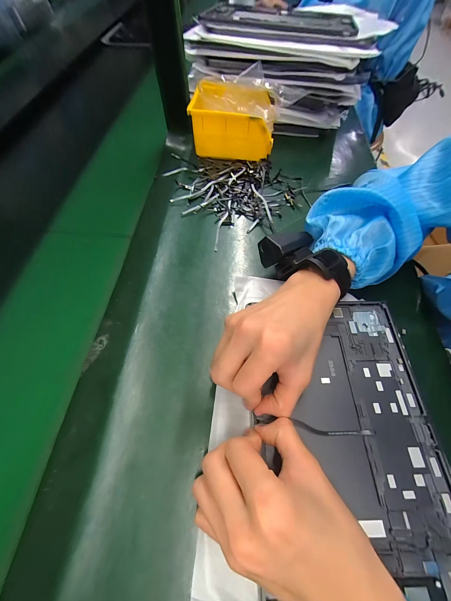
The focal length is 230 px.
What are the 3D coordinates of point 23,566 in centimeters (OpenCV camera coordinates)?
(-14.7, 19.3, 15.8)

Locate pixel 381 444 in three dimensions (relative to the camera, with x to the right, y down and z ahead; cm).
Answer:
(14.2, 13.3, 20.4)

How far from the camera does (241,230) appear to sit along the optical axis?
0.345 meters

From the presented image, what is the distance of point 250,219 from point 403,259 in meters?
0.203

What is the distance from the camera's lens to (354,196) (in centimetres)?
25.7

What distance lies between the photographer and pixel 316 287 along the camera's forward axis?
0.227m

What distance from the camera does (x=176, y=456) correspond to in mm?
200

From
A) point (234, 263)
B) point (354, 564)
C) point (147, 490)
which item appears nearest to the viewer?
point (354, 564)

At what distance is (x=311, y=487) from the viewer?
5.88 inches

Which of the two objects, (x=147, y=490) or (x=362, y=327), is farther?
(x=362, y=327)

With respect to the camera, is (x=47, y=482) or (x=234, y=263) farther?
(x=234, y=263)

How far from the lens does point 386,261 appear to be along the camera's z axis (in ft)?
0.823

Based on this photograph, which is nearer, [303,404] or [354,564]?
[354,564]

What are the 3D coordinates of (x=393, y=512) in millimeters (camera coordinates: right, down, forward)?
(138, 175, 180)

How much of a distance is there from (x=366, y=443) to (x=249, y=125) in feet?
1.463

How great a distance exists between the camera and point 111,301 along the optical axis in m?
0.274

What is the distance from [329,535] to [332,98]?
0.589 m

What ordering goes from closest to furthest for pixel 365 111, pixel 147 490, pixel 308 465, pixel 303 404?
pixel 308 465 → pixel 147 490 → pixel 303 404 → pixel 365 111

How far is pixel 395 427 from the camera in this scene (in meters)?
0.213

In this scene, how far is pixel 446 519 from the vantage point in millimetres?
177

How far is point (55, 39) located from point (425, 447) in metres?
1.489

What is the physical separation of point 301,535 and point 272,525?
0.062 ft

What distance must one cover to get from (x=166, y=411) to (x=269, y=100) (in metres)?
0.495
